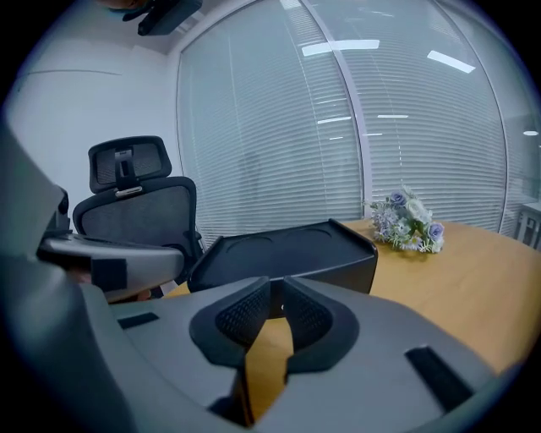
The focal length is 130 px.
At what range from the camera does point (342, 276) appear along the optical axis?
0.428 feet

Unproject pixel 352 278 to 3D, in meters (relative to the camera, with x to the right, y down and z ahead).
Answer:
(0.099, 0.077, 0.133)

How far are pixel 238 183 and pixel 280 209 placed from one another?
262 mm

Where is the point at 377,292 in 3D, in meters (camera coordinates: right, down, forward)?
(0.157, 0.114, 0.142)

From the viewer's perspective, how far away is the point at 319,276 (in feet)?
0.421

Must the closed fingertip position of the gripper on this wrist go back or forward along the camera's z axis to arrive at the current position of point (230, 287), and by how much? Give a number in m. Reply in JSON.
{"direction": "back", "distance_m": 0.028}

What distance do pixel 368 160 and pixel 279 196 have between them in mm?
408

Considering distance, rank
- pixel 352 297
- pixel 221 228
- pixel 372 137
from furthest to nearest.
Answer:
pixel 221 228, pixel 372 137, pixel 352 297

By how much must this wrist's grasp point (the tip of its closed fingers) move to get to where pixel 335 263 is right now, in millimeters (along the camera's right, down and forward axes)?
(80, 2, 28)

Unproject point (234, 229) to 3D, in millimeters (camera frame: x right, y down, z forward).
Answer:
(-228, 83, 760)

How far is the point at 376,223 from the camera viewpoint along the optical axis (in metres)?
0.261

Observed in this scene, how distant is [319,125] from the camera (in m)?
0.439

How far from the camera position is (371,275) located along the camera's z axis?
133 mm

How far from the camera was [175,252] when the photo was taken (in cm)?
8.4

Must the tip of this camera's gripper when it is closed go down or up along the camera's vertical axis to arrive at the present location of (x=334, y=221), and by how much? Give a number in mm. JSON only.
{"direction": "up", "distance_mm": 43}

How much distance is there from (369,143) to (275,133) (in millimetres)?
395

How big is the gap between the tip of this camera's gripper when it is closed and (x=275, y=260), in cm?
5.8

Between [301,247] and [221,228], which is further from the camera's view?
[221,228]

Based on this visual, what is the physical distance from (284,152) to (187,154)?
692 millimetres

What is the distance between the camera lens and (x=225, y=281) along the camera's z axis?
5.46 inches

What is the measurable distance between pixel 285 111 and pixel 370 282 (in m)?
0.643

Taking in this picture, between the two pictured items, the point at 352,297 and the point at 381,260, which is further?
the point at 381,260

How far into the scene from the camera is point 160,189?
0.371 meters

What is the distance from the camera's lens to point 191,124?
26.14 inches

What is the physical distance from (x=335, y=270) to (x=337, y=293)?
0.068 m

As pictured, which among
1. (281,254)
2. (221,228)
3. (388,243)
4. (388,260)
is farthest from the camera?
(221,228)

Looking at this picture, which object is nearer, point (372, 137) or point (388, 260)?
point (388, 260)
